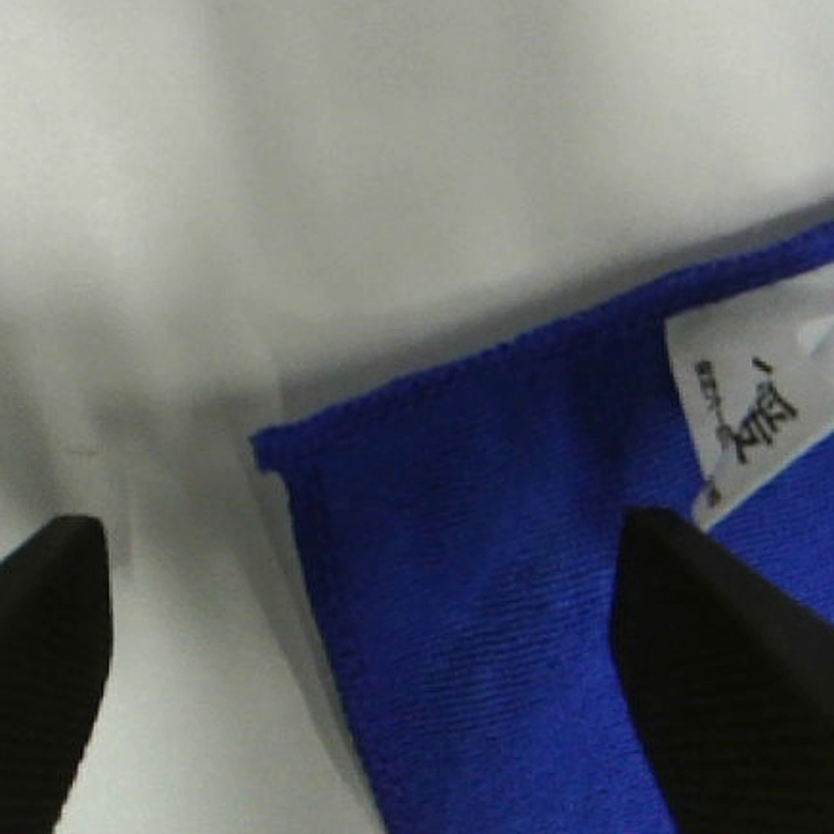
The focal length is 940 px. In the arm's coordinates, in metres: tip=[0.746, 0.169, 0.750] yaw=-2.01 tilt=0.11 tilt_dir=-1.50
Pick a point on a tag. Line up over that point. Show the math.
Tag: at (773, 364)
Spot straight below the gripper: (348, 522)
Gap right in the image: about 0.052 m
Gap up in the image: about 0.028 m
Image right, in the arm's axes = (cos(yaw), sin(yaw)) = (cos(-2.01), sin(-2.01)) = (-0.425, -0.905)
Image up, in the arm's axes = (-sin(yaw), cos(yaw)) = (0.905, -0.425)
Move = gap right * image right + gap up * image up = 0.052 * (-0.425, -0.905) + 0.028 * (0.905, -0.425) = (0.003, -0.059) m
New position = tip + move = (0.746, 0.169) + (0.003, -0.059) = (0.749, 0.110) m
Distance to move = sqrt(0.003^2 + (-0.059)^2) = 0.059 m
Lined up before moving (within 0.02 m)? 0.059 >= 0.02, so no
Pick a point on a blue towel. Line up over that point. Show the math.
Blue towel: at (463, 494)
Spot straight below the gripper: (348, 522)
Gap right in the image: about 0.017 m
Gap up in the image: about 0.004 m
Image right, in the arm's axes = (cos(yaw), sin(yaw)) = (cos(-2.01), sin(-2.01)) = (-0.425, -0.905)
Image up, in the arm's axes = (-sin(yaw), cos(yaw)) = (0.905, -0.425)
Move = gap right * image right + gap up * image up = 0.017 * (-0.425, -0.905) + 0.004 * (0.905, -0.425) = (-0.004, -0.017) m
New position = tip + move = (0.746, 0.169) + (-0.004, -0.017) = (0.742, 0.152) m
Distance to move = sqrt((-0.004)^2 + (-0.017)^2) = 0.017 m
Lined up before moving (within 0.02 m)? 0.017 < 0.02, so yes
